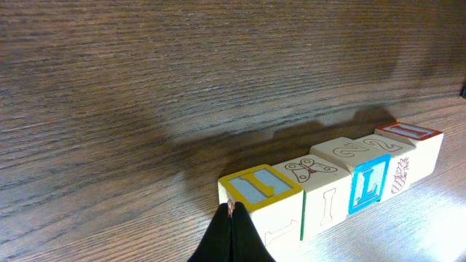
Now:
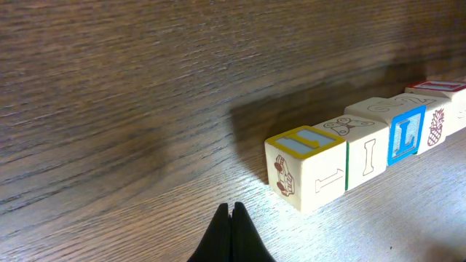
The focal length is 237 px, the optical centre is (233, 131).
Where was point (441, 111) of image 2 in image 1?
[406, 160]
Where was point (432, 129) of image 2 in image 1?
[396, 177]
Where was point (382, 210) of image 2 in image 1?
[346, 249]
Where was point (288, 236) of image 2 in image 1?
out of view
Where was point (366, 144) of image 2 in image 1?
[325, 193]
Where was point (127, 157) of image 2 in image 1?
[47, 195]
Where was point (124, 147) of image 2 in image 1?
[44, 183]
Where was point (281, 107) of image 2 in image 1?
[239, 144]
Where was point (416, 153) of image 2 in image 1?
[379, 200]
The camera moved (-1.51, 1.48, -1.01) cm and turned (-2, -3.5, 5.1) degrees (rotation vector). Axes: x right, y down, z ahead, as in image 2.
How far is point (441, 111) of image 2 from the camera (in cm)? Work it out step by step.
In image 1: (406, 160)
Lens distortion: small
With the camera's turn undone = (406, 160) rotated by (2, 3.5, -5.1) degrees = (430, 136)
Parallax in y = 136 − 111 = 25 px
Pixels from centre = 136 − 131 = 5 px
Depth = (focal length × move down − pixels from centre × move ahead) ÷ parallax = (237 × 1.48 − 5 × (-1.01)) ÷ 25 = (350.76 − (-5.05)) ÷ 25 = 355.81 ÷ 25 = 14.2 cm
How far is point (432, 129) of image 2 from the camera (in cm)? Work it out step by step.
In image 1: (396, 177)
Lens distortion: small
With the camera's turn undone = (396, 177) rotated by (2, 3.5, -5.1) degrees = (421, 155)
Parallax in y = 155 − 129 = 26 px
Pixels from centre = 155 − 131 = 24 px
Depth = (focal length × move down − pixels from centre × move ahead) ÷ parallax = (237 × 1.48 − 24 × (-1.01)) ÷ 26 = (350.76 − (-24.24)) ÷ 26 = 375 ÷ 26 = 14.4 cm
